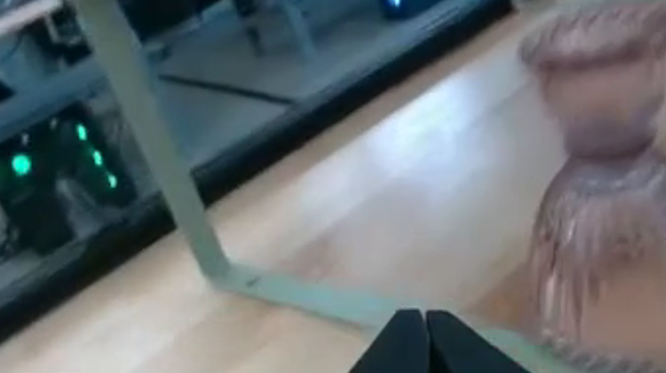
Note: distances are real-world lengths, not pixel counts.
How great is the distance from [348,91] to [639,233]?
1.010ft

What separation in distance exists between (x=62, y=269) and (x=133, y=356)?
94mm

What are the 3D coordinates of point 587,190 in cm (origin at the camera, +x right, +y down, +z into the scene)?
(7.2, 0.1, 17.8)

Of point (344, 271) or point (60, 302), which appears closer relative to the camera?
point (344, 271)

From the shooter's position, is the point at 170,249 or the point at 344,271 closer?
the point at 344,271

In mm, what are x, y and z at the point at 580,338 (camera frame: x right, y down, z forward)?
(77, 47, 192)

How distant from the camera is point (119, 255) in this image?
377 mm

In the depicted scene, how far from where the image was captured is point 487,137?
349mm

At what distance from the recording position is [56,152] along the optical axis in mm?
2484

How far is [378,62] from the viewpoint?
48.5 centimetres

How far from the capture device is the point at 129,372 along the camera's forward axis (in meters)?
0.291

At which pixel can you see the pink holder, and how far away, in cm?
(625, 208), 17.4 cm

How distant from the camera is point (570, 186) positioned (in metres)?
0.183

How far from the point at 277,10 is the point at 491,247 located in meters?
3.272

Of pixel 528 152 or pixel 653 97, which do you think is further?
pixel 528 152

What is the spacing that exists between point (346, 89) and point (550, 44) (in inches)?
11.69

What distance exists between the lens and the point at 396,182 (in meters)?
0.344

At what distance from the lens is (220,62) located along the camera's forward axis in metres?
3.431
